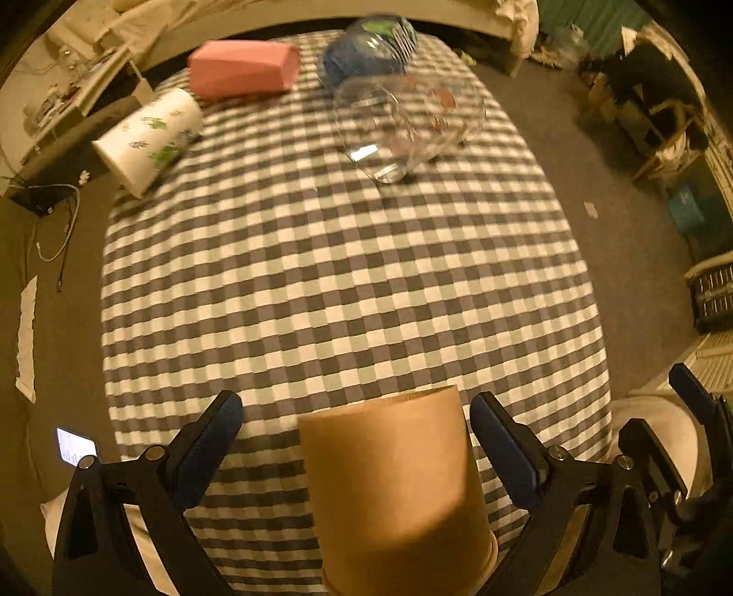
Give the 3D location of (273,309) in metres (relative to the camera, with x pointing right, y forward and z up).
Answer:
(-0.049, 0.162, 0.003)

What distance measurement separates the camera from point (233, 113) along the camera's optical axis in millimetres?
192

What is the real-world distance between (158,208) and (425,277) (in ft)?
0.685

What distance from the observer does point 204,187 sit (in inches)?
6.91

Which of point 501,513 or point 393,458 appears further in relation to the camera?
point 501,513

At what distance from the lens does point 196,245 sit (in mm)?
166

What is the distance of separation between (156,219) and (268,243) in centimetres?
10.4

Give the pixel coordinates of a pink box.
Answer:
(243, 69)

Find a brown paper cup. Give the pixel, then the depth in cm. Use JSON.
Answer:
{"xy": [394, 495], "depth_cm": 7.4}

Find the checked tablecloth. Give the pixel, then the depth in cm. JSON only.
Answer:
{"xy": [348, 294], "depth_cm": 16.6}

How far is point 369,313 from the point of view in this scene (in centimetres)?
16.4

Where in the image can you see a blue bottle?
[369,51]

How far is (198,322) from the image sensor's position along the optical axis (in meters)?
0.158

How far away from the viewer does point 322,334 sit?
6.33 inches

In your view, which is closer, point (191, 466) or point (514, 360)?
point (191, 466)

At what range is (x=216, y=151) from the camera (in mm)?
183

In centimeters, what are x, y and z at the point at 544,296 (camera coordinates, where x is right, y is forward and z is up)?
(13.5, 17.0, 1.3)

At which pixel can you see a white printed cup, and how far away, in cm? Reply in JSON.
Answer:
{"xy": [149, 140], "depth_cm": 13.3}

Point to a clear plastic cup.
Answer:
(406,124)

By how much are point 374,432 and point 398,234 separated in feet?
0.424

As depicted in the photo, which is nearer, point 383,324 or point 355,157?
point 383,324

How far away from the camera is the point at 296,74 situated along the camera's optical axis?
7.59 inches
